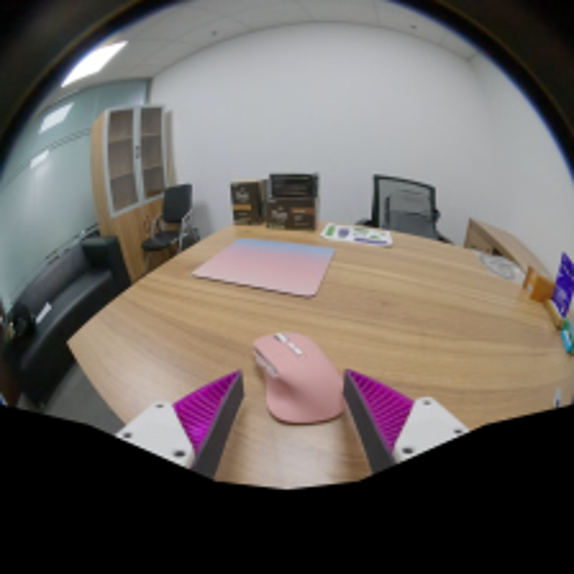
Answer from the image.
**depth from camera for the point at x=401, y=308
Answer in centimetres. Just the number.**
33

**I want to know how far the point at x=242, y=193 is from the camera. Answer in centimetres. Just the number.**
66

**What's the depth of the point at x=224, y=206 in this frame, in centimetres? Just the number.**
210

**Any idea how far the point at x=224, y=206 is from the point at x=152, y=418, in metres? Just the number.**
2.27

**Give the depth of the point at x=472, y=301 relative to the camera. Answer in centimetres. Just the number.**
33

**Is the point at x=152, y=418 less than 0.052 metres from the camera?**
No

